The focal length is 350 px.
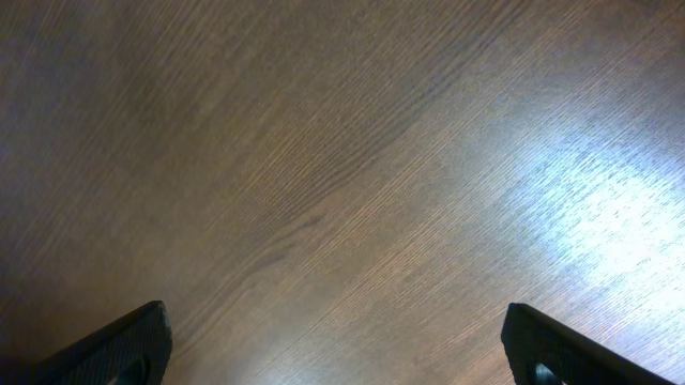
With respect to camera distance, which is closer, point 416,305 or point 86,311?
point 416,305

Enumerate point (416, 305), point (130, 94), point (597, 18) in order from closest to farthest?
point (597, 18), point (130, 94), point (416, 305)

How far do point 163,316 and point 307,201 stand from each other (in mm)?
225

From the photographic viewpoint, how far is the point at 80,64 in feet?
0.97

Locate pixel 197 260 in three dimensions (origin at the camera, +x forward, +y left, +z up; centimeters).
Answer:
(33.9, 13.9, -6.8)

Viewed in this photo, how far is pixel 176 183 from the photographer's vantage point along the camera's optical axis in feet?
1.04

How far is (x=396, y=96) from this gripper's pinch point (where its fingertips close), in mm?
225

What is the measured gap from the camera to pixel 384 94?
0.935 feet

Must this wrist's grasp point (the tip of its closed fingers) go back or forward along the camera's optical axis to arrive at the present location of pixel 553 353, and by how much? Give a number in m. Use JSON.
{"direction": "back", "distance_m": 0.021}

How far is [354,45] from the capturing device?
276 millimetres

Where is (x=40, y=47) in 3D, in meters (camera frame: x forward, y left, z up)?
(0.293, 0.255, 0.122)

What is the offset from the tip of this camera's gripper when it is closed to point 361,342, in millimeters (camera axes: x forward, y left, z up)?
(259, -22, -120)

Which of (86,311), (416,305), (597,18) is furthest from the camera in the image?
(86,311)

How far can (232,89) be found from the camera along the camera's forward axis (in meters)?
0.29

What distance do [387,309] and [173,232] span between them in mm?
221

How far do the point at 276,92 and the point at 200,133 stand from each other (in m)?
0.08

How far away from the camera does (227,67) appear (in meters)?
0.29

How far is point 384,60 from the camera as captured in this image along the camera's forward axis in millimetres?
278

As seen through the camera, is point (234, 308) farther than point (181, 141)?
Yes

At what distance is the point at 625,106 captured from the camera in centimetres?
27.5

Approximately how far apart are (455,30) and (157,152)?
27.3 cm

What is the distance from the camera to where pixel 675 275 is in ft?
1.02

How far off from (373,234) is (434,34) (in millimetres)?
175

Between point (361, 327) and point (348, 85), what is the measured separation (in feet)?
0.77

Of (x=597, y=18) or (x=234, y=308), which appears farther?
(x=234, y=308)

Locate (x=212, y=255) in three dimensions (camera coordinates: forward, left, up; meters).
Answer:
(0.337, 0.123, -0.062)

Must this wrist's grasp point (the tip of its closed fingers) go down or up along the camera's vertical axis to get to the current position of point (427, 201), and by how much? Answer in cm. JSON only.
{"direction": "up", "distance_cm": 2.6}
